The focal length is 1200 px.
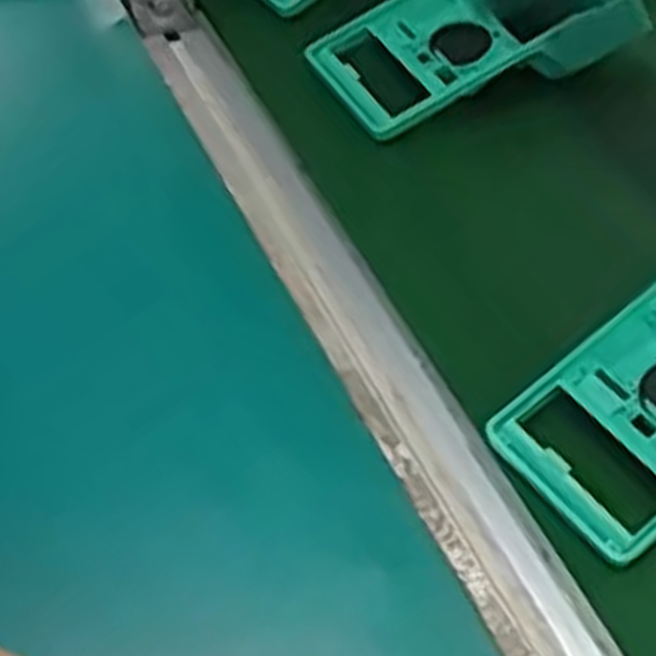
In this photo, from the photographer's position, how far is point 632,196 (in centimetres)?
78.5

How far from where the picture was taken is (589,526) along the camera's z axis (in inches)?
19.29

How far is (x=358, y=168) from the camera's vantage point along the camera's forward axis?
67.3cm

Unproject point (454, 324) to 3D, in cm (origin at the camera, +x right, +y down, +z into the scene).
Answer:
(8.2, -0.3, 78.5)

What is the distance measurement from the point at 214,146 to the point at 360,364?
166 mm

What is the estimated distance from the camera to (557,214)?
77.1cm

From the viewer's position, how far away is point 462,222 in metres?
0.74

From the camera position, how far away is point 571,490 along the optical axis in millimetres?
497

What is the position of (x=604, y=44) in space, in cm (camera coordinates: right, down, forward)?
(15.9, -16.4, 69.5)

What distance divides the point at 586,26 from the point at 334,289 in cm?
22.4

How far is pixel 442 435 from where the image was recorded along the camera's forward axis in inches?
20.53

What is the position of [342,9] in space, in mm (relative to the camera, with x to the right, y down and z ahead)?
(9, -195, 732)

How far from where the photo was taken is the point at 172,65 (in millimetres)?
680

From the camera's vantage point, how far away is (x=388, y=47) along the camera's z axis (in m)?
0.69
